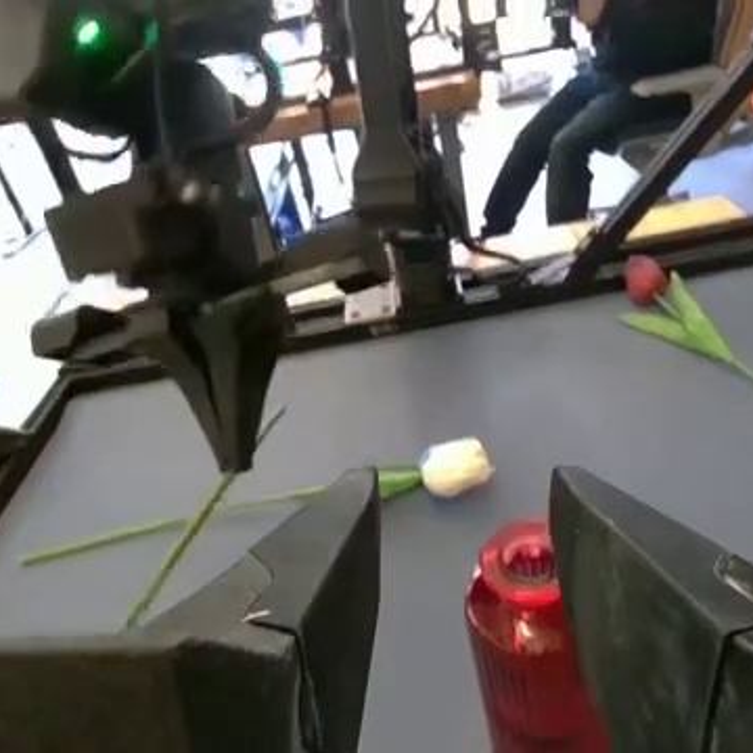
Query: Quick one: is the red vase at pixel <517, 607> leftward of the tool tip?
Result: No
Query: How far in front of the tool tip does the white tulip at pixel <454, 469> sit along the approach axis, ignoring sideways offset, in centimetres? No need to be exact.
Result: 30 cm
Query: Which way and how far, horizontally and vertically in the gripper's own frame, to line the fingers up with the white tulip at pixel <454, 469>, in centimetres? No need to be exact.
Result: Right 2 cm, down 15 cm
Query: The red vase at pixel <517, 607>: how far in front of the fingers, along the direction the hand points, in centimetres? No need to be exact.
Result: 9 cm
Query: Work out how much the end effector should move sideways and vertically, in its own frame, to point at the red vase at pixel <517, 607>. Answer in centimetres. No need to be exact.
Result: Right 3 cm, down 9 cm
